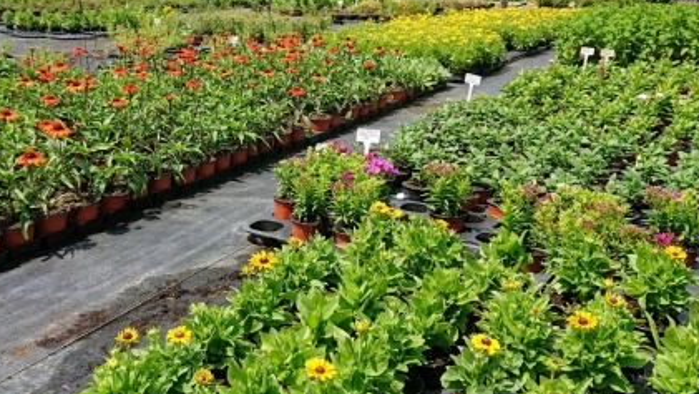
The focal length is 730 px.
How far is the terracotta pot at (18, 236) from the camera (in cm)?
488.3
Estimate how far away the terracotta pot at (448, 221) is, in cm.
536.7
